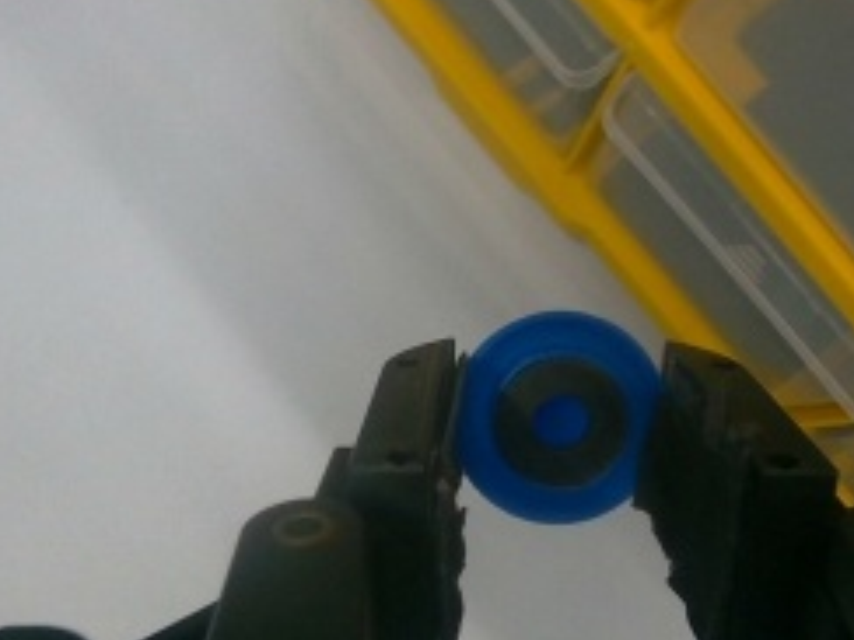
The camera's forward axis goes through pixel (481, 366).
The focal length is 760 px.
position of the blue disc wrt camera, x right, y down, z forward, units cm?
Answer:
[0.9, 0.1, 8.4]
